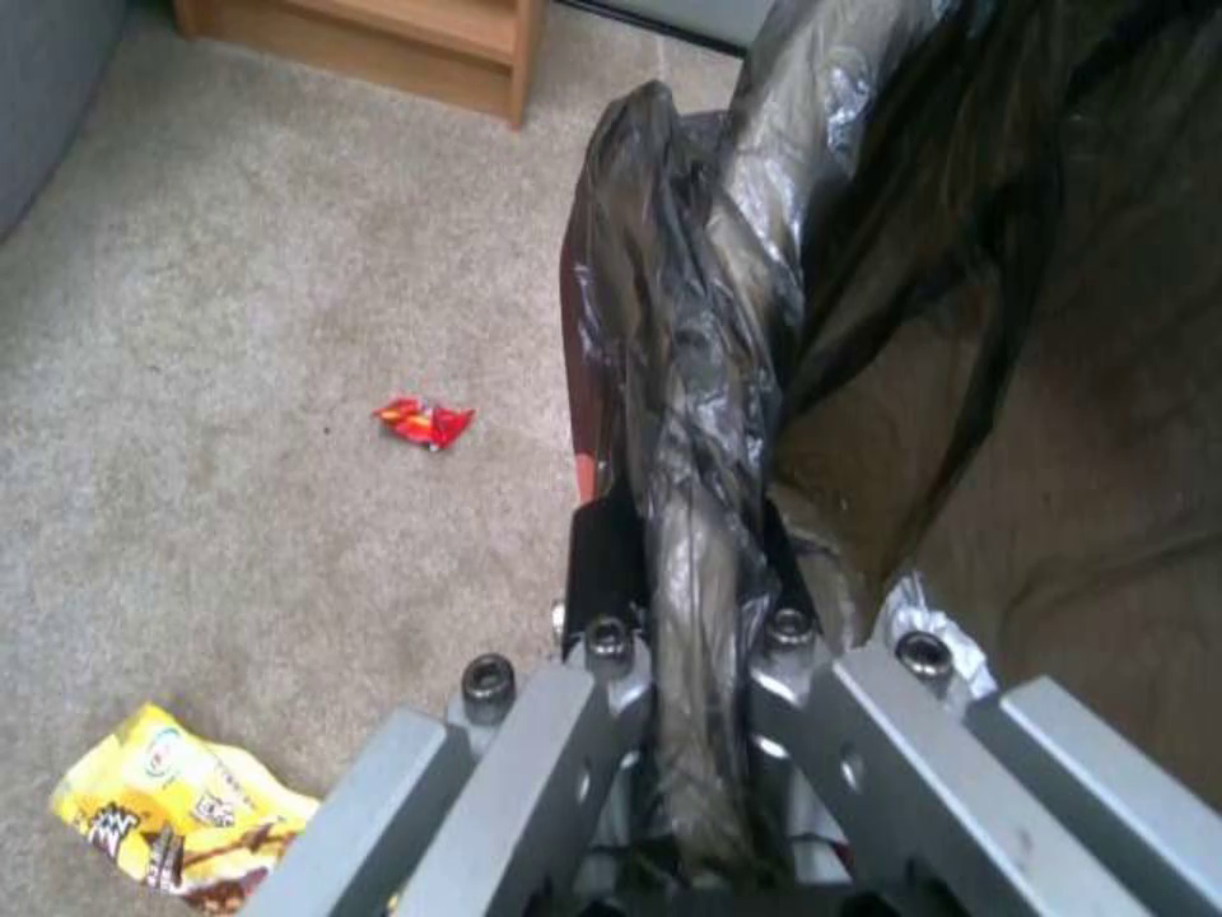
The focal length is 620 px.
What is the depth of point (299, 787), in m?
0.387
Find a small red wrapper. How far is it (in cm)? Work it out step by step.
Location: (424, 420)
Endpoints: (373, 413), (464, 432)
Apparent span = sqrt((464 - 373)^2 + (432 - 413)^2) = 93 px
Real span ≈ 7.4 cm
Distance = focal length * real span / apparent span = 620 * 7.4 / 93 = 49.3 cm
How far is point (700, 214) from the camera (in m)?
0.127
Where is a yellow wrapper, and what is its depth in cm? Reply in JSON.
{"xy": [178, 811], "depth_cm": 35.6}
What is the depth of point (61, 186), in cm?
57.5
